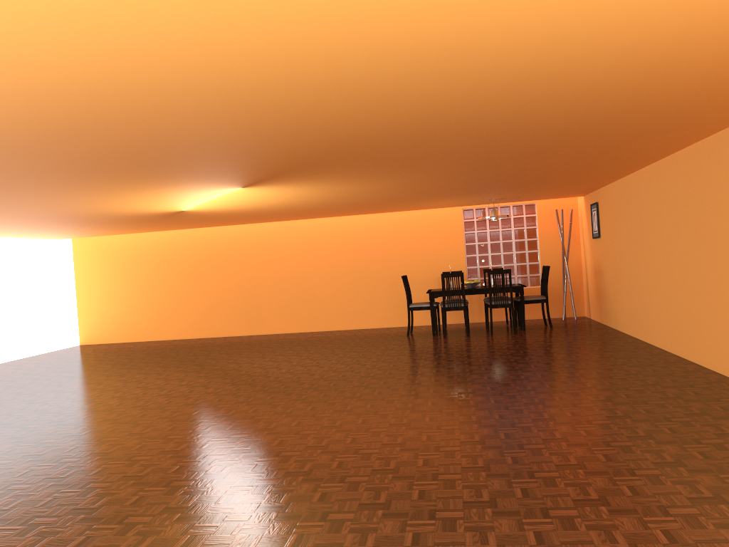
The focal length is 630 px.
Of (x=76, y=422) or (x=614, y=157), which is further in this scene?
(x=614, y=157)

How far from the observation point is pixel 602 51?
2.40 meters

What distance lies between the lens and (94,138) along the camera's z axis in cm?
323

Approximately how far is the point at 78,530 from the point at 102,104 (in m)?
1.73

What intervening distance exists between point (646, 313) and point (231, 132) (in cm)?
474

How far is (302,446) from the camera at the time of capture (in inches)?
137

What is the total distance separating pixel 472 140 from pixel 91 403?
3.68m

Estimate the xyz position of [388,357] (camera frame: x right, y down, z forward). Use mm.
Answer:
(247, 872, 6527)

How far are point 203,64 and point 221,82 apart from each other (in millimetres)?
219

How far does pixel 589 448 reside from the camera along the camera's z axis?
3085 millimetres

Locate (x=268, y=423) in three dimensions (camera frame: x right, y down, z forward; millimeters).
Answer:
(-620, 964, 4060)

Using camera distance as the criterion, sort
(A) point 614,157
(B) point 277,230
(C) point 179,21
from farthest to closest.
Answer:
(B) point 277,230
(A) point 614,157
(C) point 179,21

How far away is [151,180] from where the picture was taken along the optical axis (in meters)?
4.71

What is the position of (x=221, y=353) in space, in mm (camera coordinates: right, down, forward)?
(-1782, 1000, 7880)

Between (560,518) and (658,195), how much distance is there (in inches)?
165

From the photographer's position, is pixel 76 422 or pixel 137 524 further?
pixel 76 422

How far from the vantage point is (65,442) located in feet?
12.9

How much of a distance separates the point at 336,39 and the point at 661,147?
145 inches

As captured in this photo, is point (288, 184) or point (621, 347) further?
point (621, 347)

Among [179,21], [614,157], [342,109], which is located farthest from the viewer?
[614,157]

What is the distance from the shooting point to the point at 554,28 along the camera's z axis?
83.0 inches

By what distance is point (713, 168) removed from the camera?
176 inches

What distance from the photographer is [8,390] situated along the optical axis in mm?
6145
